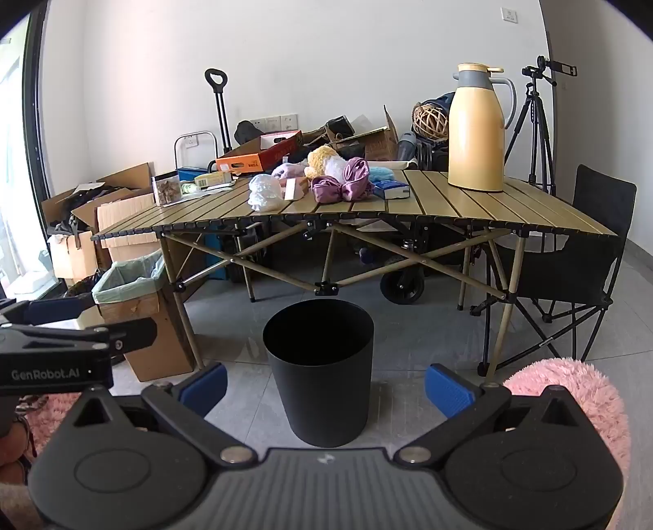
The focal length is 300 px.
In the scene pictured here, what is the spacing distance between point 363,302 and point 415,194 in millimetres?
631

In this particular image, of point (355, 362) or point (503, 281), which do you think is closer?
point (355, 362)

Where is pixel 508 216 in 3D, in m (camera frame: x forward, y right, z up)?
(0.440, 0.306, 0.132)

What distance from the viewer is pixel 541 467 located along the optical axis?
4.2cm

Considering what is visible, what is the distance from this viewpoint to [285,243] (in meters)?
1.776

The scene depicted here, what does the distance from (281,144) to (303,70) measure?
55.2 centimetres

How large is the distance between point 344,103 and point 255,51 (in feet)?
1.893

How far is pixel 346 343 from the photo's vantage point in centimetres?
69.4

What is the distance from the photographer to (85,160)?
1.509 meters

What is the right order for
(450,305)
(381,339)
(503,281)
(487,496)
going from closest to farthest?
(487,496)
(503,281)
(381,339)
(450,305)

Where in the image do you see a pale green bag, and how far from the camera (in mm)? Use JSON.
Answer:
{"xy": [134, 286], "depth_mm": 684}

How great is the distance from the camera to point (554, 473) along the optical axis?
4.0cm

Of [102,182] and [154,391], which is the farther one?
[102,182]

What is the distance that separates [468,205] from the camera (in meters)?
0.498

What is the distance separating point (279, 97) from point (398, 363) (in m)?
1.374

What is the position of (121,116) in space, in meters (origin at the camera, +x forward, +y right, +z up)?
(1.389, -1.365, 1.167)

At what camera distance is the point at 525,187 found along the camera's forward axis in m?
0.682

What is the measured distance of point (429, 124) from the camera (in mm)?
1152
